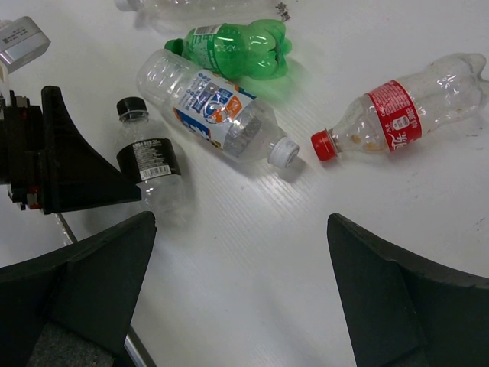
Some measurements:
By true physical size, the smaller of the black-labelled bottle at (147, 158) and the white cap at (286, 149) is the white cap.
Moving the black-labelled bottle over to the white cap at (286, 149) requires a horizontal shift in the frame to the right.
